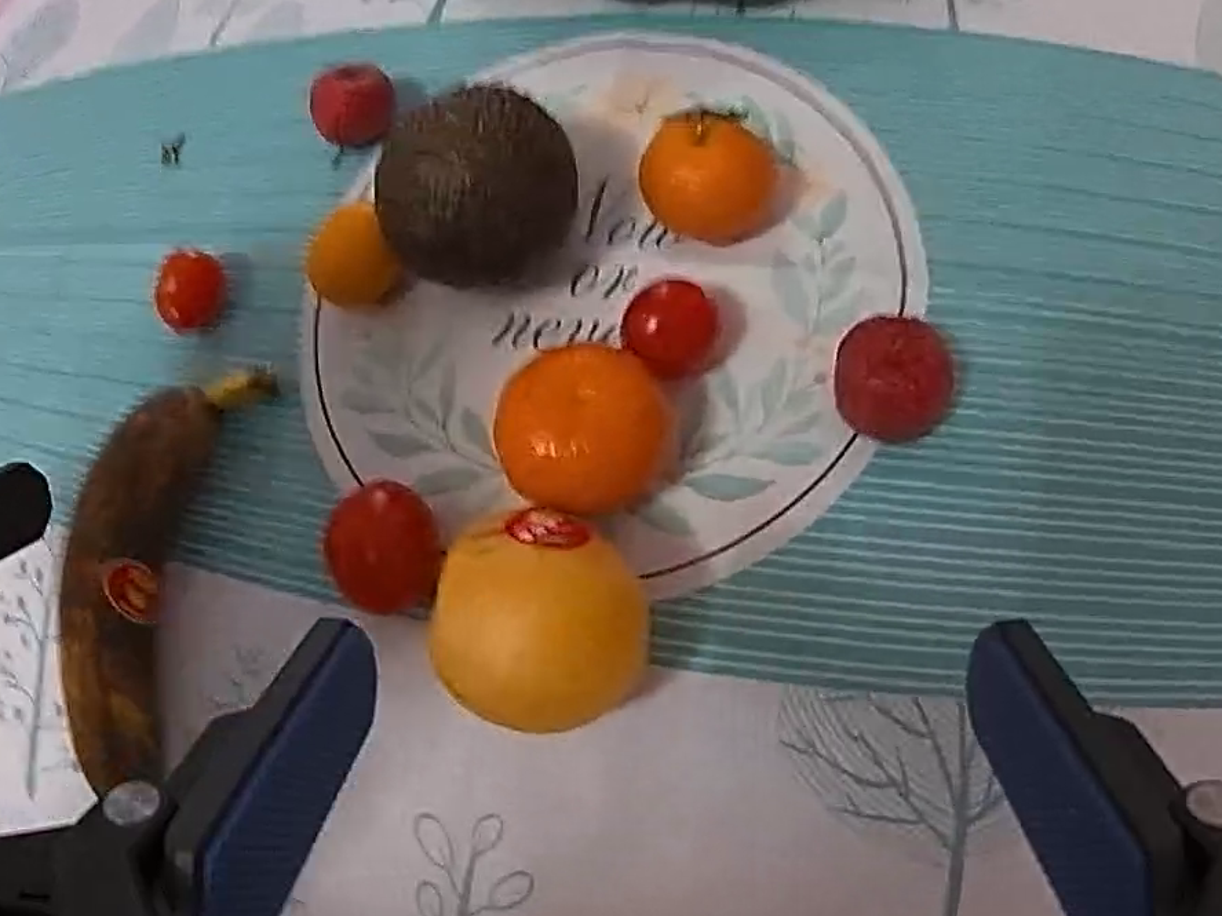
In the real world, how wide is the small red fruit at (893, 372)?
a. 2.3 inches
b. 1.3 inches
b.
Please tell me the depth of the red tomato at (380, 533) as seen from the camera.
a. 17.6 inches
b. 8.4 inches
b.
